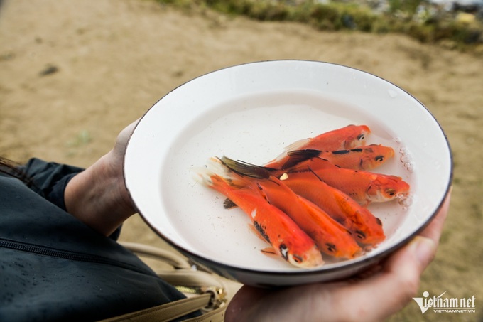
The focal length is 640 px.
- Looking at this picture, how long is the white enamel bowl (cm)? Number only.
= 26.0
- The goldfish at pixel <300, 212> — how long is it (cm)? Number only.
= 12.0
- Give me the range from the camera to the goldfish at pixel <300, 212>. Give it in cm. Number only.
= 47.4
